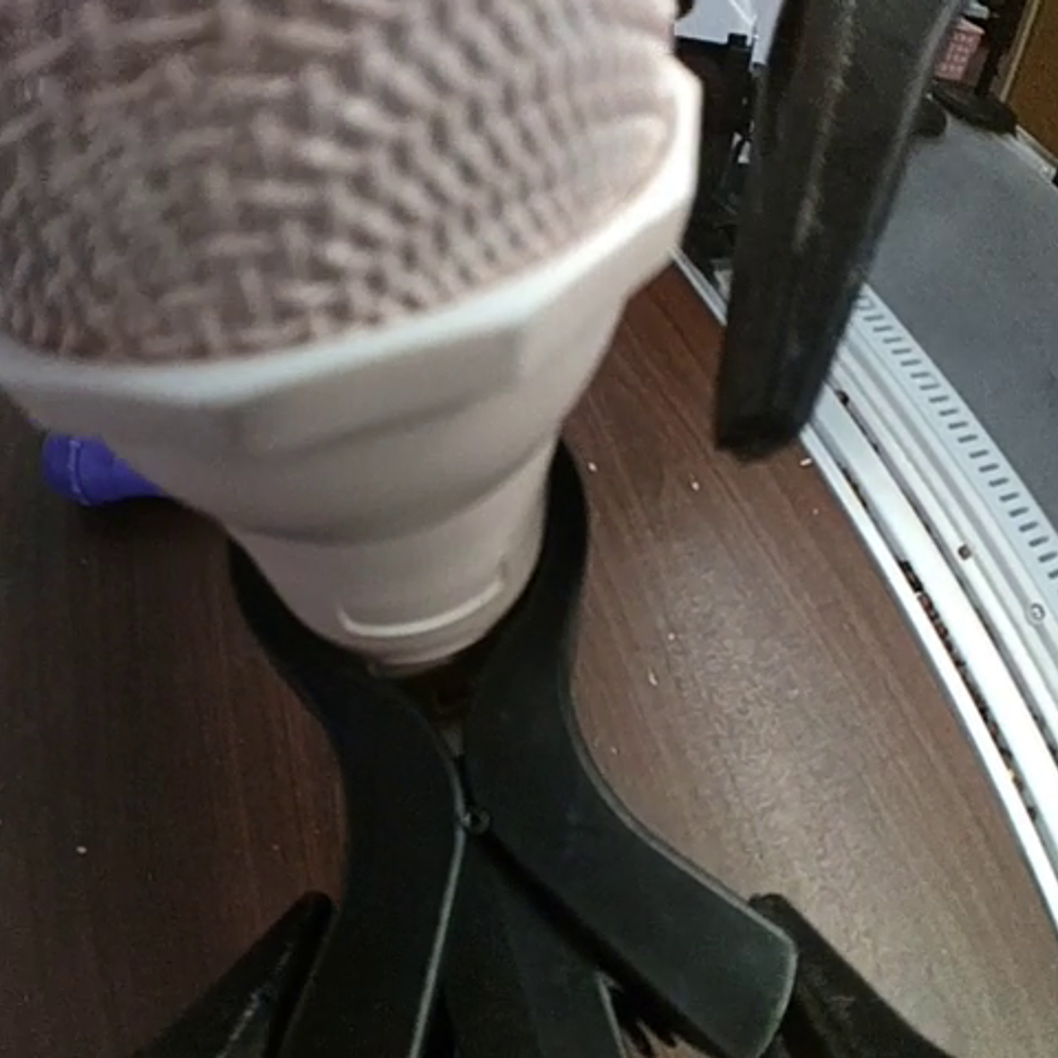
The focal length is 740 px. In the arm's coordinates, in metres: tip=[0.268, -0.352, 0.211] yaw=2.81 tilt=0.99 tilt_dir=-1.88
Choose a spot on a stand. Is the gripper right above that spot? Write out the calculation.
Stand: pixel (512, 920)
Going straight down, the gripper lands at: (543, 937)
Offset right in the image ≈ -0.002 m
Offset up in the image ≈ 0.000 m
Image right, in the arm's axes = (cos(yaw), sin(yaw)) = (cos(2.81), sin(2.81)) = (-0.946, 0.326)
Image up, in the arm's axes = (-sin(yaw), cos(yaw)) = (-0.326, -0.946)
Move = offset right × image right + offset up × image up = -0.002 × (-0.946, 0.326) + 0.000 × (-0.326, -0.946) = (0.002, -0.001) m
New position = tip + move = (0.268, -0.352) + (0.002, -0.001) = (0.270, -0.353) m
Distance to move = √(0.002² + (-0.001)²) = 0.002 m
Lined up (within 0.02 m)? 0.002 < 0.02, so yes
